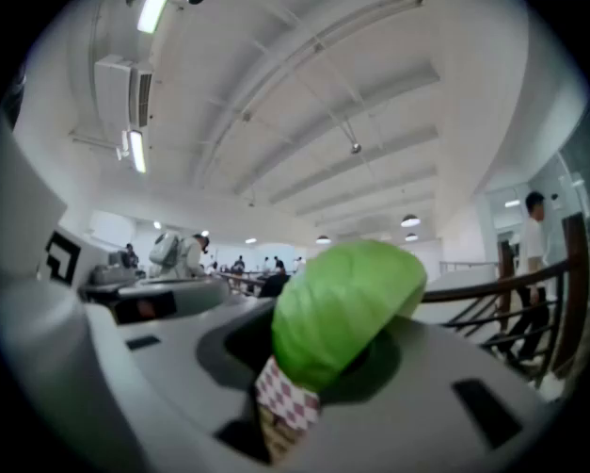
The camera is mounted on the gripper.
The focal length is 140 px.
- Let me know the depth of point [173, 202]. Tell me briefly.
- It's about 3.31 meters away.
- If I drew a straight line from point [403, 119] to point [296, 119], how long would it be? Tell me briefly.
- I get 1.99 meters.
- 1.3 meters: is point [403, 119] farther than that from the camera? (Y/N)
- Y
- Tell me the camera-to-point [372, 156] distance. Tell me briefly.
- About 2.74 meters from the camera.
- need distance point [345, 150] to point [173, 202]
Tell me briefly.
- They're about 4.83 meters apart.
